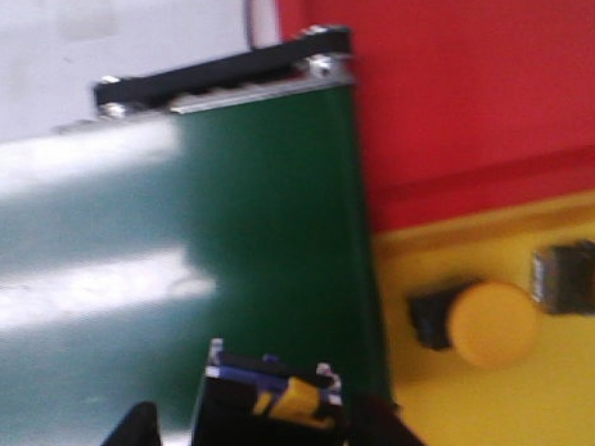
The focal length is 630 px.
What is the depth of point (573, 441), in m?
0.348
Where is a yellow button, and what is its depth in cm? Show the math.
Position in the image: (492, 324)
Edge pixels: (447, 325), (539, 325)
Apparent size = 539 - 447 = 92 px
Physical size ~ 3.9 cm
Depth = focal length * physical size / apparent size = 630 * 3.9 / 92 = 26.7 cm
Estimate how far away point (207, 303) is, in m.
0.275
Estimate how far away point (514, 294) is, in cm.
27.0
